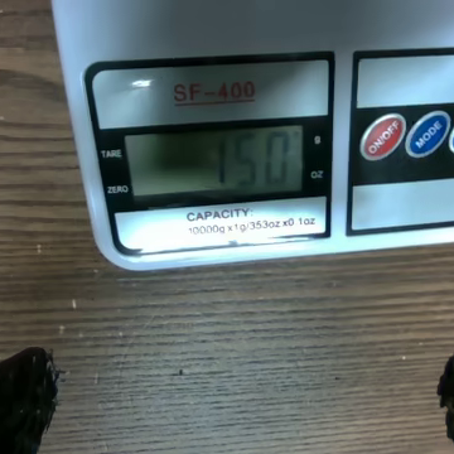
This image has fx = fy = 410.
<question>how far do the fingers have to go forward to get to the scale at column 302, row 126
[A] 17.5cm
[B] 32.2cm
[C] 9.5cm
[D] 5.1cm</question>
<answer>D</answer>
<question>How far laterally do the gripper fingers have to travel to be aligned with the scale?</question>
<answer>1.5cm right</answer>
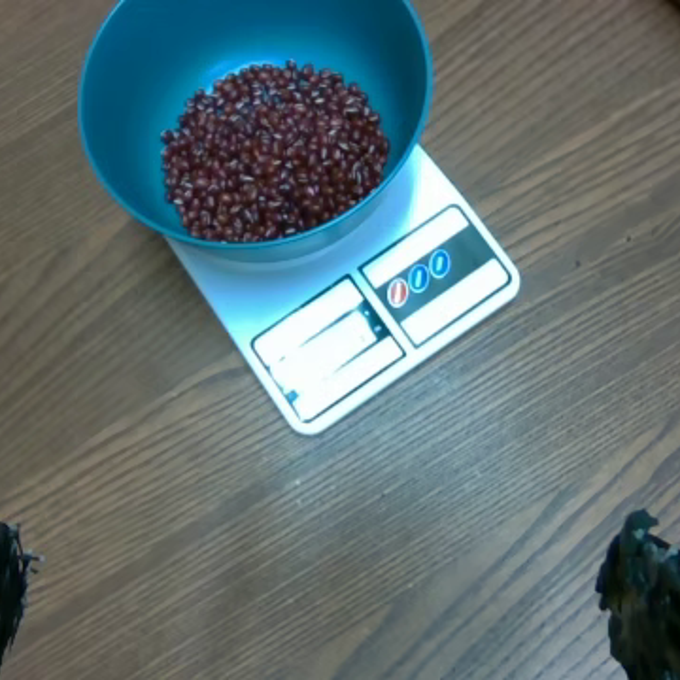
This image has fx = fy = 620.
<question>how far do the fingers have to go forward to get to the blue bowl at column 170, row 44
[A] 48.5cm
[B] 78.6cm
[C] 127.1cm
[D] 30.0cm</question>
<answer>D</answer>
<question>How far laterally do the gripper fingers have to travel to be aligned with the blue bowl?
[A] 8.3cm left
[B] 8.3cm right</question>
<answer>A</answer>
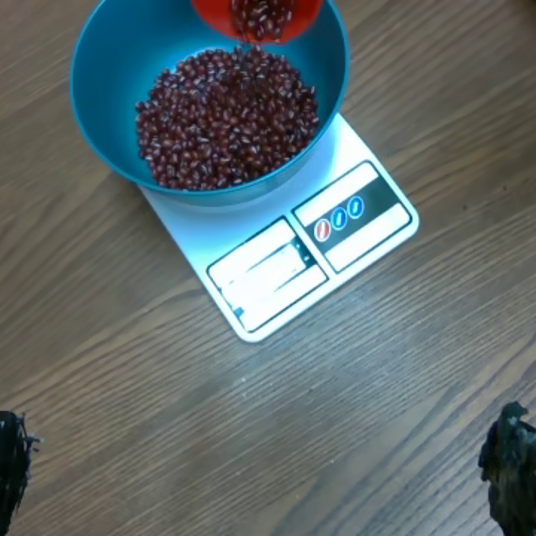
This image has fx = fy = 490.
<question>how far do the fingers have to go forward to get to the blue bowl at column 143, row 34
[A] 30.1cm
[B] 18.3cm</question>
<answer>A</answer>
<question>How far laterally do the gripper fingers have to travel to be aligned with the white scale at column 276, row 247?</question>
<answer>1.0cm right</answer>
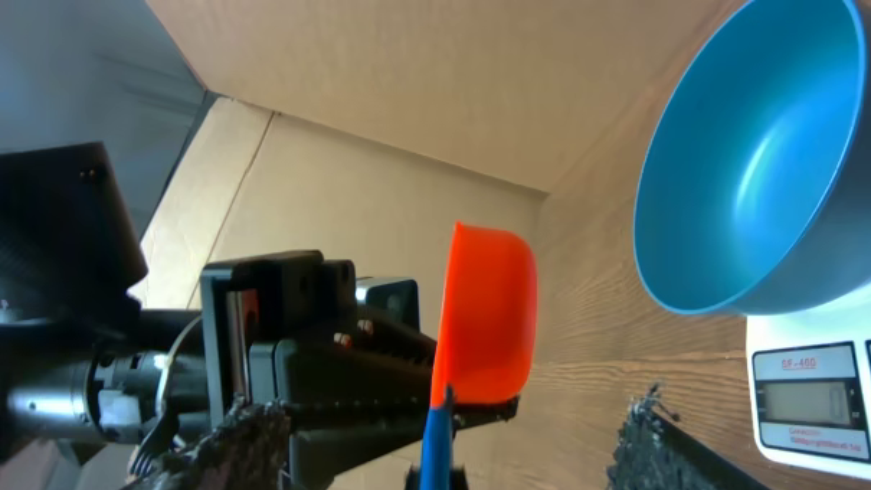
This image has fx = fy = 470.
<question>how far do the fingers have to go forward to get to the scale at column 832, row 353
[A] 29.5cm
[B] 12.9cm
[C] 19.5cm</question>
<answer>B</answer>
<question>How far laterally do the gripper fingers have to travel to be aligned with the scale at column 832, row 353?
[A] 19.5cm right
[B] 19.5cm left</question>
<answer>A</answer>
